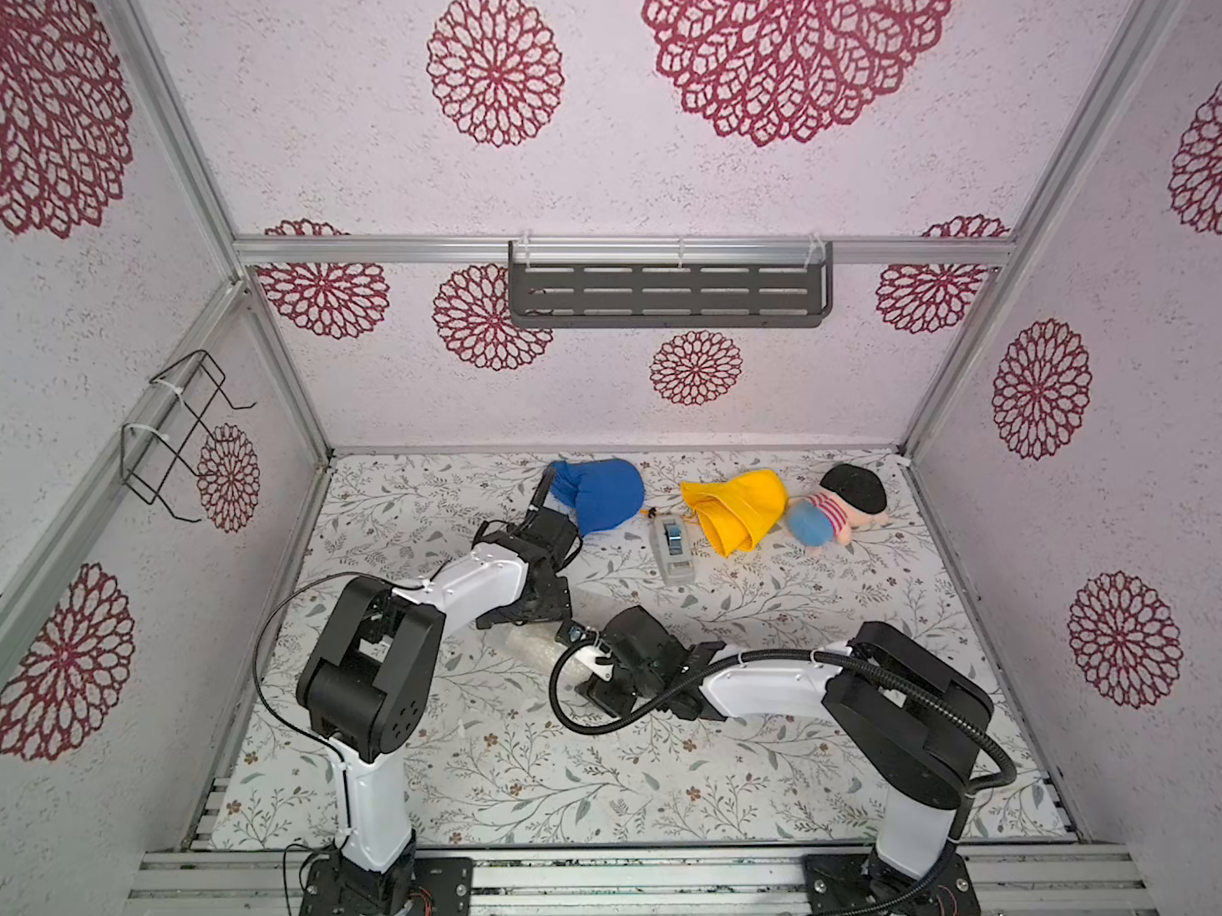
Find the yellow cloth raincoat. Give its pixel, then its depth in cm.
(735, 511), 104.5 cm
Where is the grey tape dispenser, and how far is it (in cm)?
(673, 532), 105.0 cm
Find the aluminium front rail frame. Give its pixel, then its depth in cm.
(523, 891), 77.2 cm
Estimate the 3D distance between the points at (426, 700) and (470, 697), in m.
0.385
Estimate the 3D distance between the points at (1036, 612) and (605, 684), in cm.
67.6
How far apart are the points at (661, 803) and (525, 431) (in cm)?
73.3
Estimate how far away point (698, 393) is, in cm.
119.6
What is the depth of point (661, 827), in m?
0.809
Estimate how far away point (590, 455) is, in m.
1.236
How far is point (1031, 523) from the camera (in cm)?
95.7
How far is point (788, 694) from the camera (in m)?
0.574
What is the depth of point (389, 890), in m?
0.660
